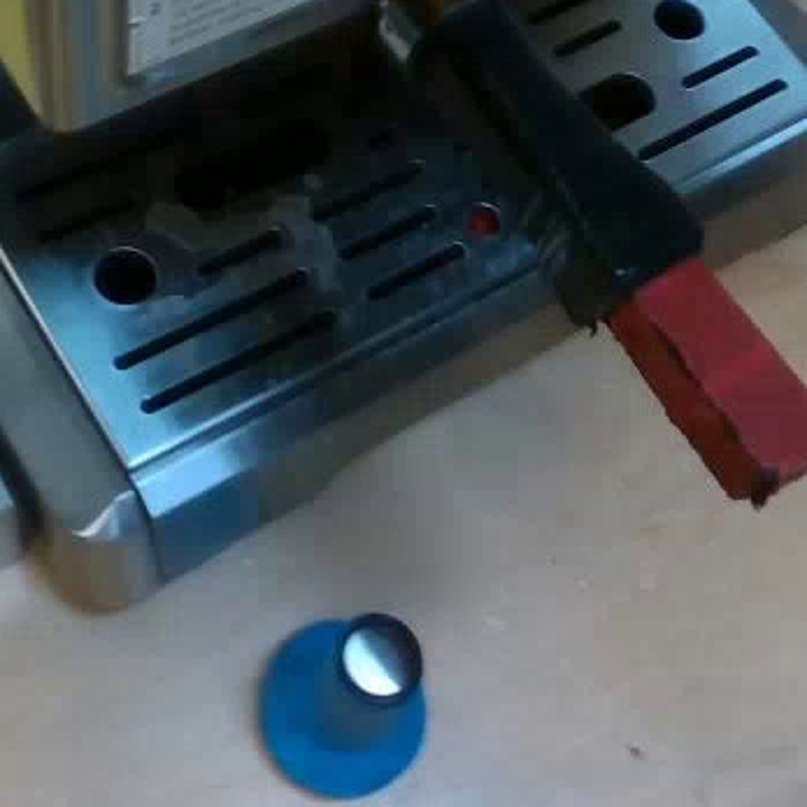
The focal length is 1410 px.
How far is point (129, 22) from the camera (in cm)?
22.5
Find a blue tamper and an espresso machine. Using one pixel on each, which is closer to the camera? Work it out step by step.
Blue tamper: at (338, 696), depth ≈ 37.2 cm
Espresso machine: at (359, 163), depth ≈ 45.5 cm
Compare the depths: 37.2 < 45.5
Closer: blue tamper
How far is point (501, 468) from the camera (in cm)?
47.5
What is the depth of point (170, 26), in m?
0.233
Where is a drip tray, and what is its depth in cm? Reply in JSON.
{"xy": [231, 254], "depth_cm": 43.3}
